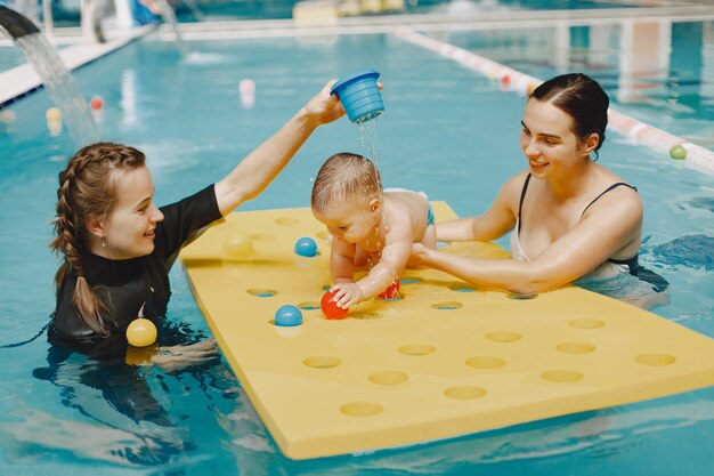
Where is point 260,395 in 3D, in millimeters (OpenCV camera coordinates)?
(-264, 431, 2590)

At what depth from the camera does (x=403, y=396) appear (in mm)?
2564

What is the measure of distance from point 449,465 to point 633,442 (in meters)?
0.58

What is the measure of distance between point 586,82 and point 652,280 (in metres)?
0.93

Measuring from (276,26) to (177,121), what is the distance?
8.26 m

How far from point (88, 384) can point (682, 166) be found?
4.59 m

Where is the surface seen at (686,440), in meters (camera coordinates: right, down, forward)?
(1.00, 0.61, 2.87)

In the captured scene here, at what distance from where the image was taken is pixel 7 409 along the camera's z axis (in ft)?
10.5

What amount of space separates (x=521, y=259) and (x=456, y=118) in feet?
15.8

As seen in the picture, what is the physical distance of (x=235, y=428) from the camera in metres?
2.98

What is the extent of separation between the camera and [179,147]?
7555 millimetres

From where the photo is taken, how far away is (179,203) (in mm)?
3635

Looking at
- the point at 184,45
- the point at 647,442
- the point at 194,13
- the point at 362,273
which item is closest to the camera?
the point at 647,442

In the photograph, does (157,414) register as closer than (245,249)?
Yes

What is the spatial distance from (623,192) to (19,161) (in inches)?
202

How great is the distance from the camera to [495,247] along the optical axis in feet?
13.4

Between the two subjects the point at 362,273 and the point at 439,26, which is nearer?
the point at 362,273

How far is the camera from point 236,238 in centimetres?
405

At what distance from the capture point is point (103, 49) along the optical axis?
42.4 ft

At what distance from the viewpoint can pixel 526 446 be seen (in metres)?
2.80

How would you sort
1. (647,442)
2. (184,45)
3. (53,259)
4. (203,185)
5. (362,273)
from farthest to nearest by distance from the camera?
1. (184,45)
2. (203,185)
3. (53,259)
4. (362,273)
5. (647,442)

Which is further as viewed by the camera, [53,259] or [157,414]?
[53,259]

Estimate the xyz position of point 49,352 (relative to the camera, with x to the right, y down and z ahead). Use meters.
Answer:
(-1.16, 0.43, 3.57)
